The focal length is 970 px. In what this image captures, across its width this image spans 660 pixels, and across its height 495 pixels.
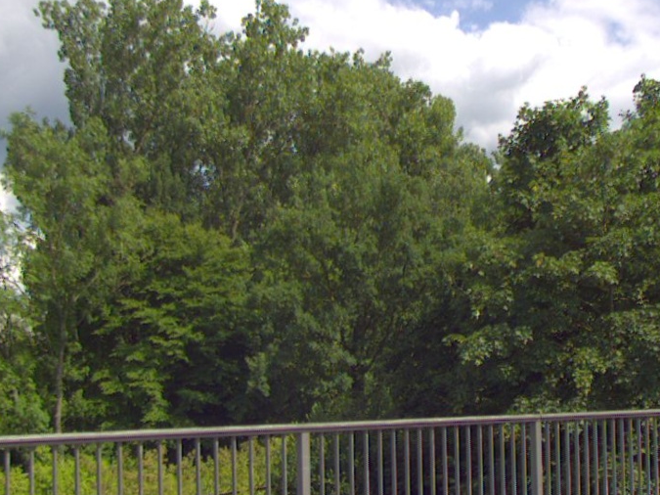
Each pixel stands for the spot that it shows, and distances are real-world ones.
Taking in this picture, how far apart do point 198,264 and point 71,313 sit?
226 inches

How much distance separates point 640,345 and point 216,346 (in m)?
20.7

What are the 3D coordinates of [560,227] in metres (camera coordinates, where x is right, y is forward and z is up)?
(5.47, 23.36, 0.43)

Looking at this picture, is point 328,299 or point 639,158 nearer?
point 639,158

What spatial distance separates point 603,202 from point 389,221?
16.0 meters

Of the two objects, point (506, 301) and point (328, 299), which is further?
point (328, 299)

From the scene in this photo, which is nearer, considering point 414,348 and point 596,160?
point 596,160

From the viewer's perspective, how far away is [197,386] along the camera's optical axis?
37.4 m

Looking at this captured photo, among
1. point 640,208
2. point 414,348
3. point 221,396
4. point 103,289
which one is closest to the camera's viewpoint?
point 640,208

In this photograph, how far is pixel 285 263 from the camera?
41.0 meters

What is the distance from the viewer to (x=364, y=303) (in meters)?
35.3

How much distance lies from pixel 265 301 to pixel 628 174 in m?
17.0

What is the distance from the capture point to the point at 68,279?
37886 millimetres

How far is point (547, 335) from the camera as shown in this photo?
22903mm

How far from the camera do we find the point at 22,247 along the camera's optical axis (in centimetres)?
3343

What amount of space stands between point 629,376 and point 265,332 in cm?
1833

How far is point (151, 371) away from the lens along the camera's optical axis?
35.5 metres

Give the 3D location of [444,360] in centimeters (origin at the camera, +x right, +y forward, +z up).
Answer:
(349, 2967, -336)

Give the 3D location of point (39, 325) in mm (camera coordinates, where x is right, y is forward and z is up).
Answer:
(-10611, 35197, -2740)

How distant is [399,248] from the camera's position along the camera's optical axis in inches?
1416

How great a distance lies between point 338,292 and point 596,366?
21.0 meters

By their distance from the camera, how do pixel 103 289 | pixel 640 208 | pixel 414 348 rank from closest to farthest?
pixel 640 208 < pixel 414 348 < pixel 103 289

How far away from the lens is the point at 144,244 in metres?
37.8
